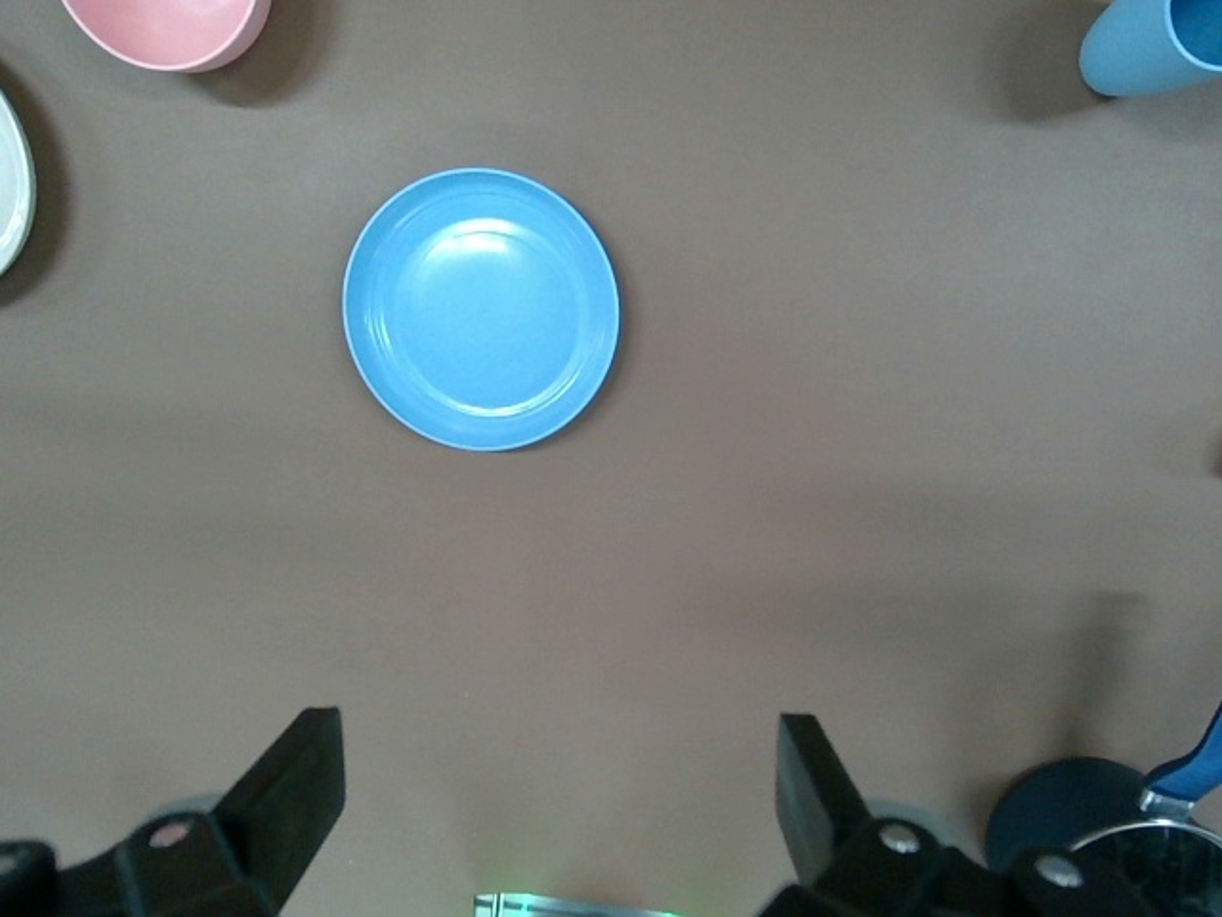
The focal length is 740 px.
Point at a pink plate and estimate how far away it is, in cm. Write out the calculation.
Location: (184, 37)
Edges: (88, 36), (256, 36)
Size in the image = 256 - 88 = 168 px
Real size ≈ 10.4 cm
Depth = focal length * real size / size in the image = 740 * 10.4 / 168 = 45.8 cm
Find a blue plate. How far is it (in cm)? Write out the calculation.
Location: (482, 300)
Edges: (481, 169), (481, 449)
Size in the image = 449 - 169 = 280 px
Real size ≈ 20.0 cm
Depth = focal length * real size / size in the image = 740 * 20.0 / 280 = 52.9 cm
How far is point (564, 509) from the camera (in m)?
0.578
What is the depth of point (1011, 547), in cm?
57.1
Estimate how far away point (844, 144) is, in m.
0.512
